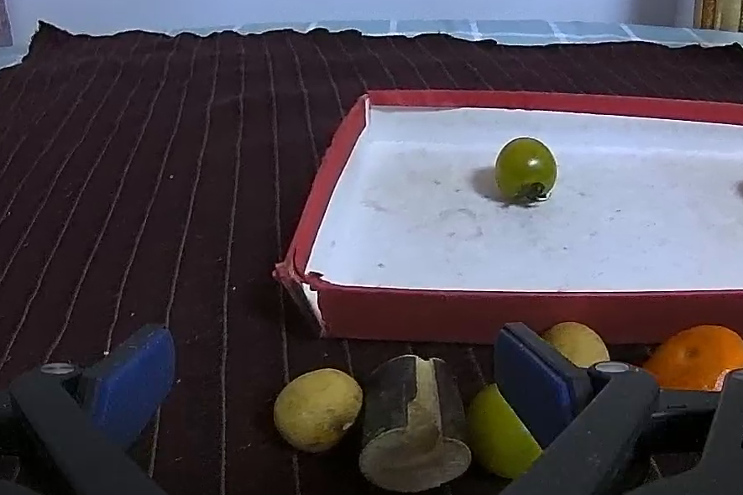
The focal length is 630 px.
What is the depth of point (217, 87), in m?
0.522
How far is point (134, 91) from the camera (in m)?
0.526
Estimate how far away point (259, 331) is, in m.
0.257
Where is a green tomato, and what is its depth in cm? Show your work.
Position in the image: (525, 164)
Edges: (526, 138), (526, 203)
Span in pixels = 203 - 138 = 65 px
Physical span ~ 3.5 cm
Depth = focal length * physical span / span in pixels = 630 * 3.5 / 65 = 33.9 cm
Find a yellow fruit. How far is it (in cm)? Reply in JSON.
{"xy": [316, 410], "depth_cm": 19.2}
